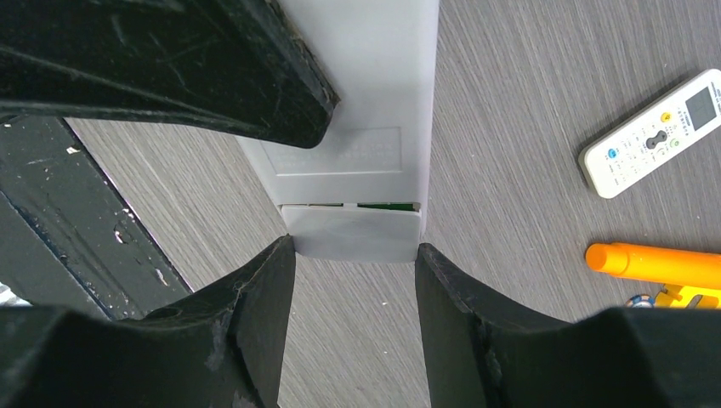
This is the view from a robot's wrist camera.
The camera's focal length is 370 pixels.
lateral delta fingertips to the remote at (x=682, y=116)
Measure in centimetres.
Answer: 26.6 centimetres right
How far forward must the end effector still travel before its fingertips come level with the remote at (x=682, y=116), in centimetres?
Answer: roughly 16.6 centimetres
